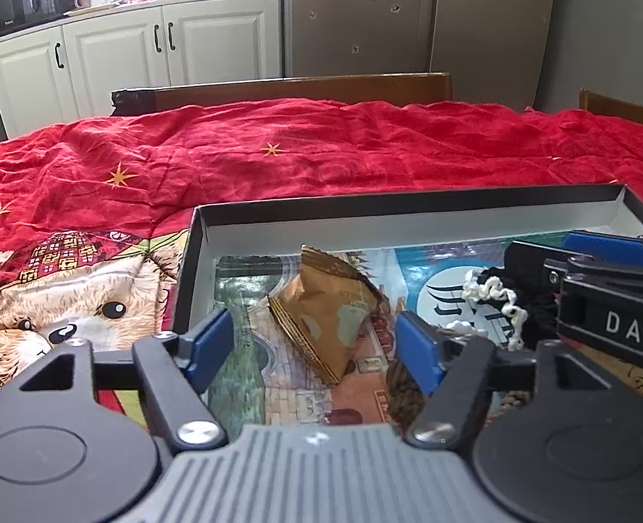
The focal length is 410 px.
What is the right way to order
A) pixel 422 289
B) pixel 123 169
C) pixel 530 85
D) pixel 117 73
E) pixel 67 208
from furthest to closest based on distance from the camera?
pixel 117 73 → pixel 530 85 → pixel 123 169 → pixel 67 208 → pixel 422 289

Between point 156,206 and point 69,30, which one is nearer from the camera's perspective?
point 156,206

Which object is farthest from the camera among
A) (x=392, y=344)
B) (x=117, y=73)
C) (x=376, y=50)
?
(x=117, y=73)

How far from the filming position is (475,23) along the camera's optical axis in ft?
3.48

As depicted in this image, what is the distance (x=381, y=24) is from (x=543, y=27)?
0.61 meters

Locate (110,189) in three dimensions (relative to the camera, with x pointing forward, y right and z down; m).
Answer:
(0.287, -0.168, -0.054)

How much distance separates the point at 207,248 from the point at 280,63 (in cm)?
141.8

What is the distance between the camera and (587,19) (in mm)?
948

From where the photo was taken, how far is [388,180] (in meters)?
0.30

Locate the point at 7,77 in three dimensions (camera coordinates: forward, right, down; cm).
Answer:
(123.2, -138.3, -75.7)

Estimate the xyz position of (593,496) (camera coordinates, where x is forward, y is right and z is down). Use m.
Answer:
(0.041, 0.039, 0.035)

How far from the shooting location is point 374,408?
17.1 cm

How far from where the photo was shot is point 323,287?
170 millimetres

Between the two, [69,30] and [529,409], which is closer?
[529,409]

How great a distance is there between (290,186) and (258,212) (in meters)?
0.08

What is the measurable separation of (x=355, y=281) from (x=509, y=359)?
0.10 metres

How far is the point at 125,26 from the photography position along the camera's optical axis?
1.22 meters

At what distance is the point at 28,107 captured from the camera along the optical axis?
4.428 feet

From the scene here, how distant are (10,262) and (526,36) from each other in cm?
148.4

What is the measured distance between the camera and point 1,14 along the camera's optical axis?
105.4 centimetres

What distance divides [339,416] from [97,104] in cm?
171.2

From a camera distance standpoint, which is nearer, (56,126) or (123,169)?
(123,169)

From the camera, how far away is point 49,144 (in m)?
0.35
